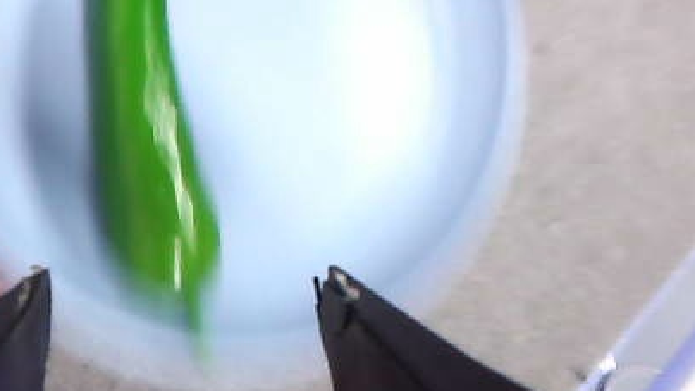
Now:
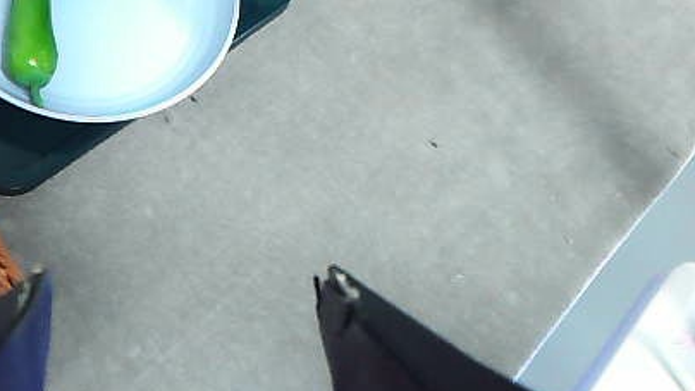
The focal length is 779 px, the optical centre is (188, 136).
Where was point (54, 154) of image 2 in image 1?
hidden
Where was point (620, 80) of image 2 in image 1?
out of view
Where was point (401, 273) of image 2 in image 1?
[490, 217]
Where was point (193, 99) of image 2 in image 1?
out of view
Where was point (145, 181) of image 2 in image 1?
hidden
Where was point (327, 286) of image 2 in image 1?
on the gripper
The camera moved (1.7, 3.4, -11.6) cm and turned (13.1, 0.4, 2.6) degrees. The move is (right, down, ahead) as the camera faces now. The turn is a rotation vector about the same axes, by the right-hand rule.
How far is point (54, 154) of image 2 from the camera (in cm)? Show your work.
In image 1: hidden, so can't triangulate
Depth ≈ 46.7 cm
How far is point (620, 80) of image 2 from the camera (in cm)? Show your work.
In image 1: out of view, so can't triangulate
Depth ≈ 58.4 cm
